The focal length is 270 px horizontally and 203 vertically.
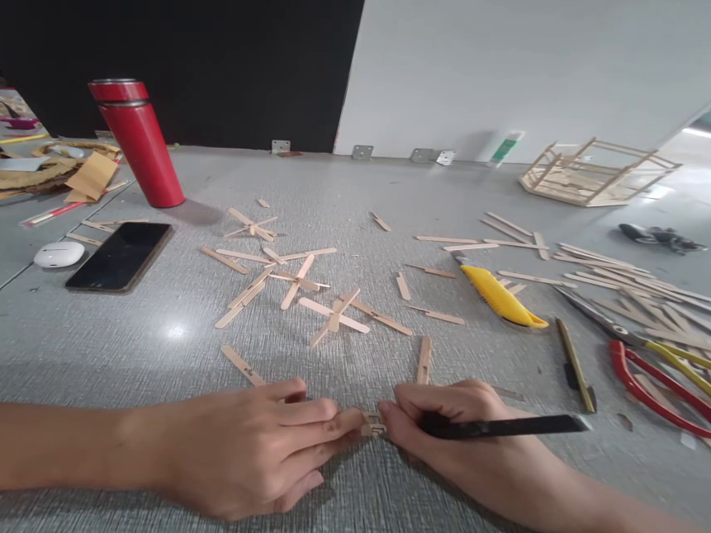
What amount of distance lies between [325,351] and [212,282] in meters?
0.174

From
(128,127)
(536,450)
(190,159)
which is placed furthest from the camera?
(190,159)

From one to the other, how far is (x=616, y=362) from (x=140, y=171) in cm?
66.5

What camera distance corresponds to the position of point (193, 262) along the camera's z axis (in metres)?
0.325

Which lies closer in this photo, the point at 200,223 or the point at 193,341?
the point at 193,341

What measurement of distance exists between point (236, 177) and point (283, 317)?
17.98 inches

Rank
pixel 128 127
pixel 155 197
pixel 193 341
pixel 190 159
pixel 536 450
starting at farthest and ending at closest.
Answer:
pixel 190 159, pixel 155 197, pixel 128 127, pixel 193 341, pixel 536 450

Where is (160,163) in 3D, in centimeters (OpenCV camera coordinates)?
(-29.8, -21.4, 34.9)

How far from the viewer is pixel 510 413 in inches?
8.04

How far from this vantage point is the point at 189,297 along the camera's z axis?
0.282 m

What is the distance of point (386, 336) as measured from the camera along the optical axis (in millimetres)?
308

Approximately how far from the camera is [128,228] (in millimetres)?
326

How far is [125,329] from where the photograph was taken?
0.233 m

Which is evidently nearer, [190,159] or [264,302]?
[264,302]

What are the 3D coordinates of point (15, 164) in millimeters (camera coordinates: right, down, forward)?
(-693, -281, 385)

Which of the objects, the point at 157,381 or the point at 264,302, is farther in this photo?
the point at 264,302

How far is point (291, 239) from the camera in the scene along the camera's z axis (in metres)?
0.406

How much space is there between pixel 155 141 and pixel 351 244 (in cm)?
35.6

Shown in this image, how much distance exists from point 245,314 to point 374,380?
15.5 cm

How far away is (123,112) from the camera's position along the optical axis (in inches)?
10.72

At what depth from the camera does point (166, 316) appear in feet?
0.842

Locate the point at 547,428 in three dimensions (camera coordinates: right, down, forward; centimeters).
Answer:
(9.6, 11.2, 17.4)

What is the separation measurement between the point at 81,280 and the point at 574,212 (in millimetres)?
848
